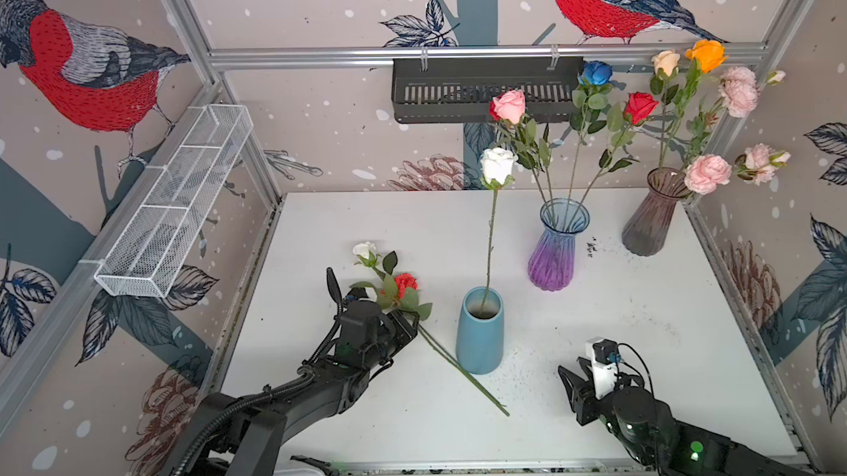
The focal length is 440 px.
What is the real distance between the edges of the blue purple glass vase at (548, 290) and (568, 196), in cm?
24.1
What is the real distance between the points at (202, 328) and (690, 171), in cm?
106.9
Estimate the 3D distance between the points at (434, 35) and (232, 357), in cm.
82.6
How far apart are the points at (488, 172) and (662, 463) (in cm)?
48.0
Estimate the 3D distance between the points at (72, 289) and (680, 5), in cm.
118.3
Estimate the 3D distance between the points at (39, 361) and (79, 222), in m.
0.22
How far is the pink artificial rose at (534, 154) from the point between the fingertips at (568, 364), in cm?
40.7
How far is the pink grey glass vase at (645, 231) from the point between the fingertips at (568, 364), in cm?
43.8
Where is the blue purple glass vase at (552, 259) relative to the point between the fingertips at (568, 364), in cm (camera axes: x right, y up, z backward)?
3.0, 17.6, -28.7
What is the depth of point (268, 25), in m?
0.93
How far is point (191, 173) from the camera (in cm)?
86.3
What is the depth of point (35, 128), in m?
0.60
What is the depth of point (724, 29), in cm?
93.6
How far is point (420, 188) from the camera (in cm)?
128.1
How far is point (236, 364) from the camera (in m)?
0.93
